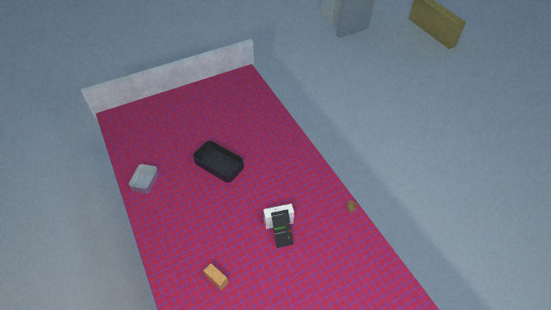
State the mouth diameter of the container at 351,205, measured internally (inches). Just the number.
1.1
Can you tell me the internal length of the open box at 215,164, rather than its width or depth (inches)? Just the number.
6.3
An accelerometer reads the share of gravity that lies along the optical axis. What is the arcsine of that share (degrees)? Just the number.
51
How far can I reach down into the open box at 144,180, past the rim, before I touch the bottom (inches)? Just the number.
1.1
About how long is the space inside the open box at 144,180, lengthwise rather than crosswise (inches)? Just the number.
3.4
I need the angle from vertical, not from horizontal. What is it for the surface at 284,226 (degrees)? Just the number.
44
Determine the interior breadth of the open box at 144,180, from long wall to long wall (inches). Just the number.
2.5
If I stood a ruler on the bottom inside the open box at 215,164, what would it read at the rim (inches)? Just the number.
1.4
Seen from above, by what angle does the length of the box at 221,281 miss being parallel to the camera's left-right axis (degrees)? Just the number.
41
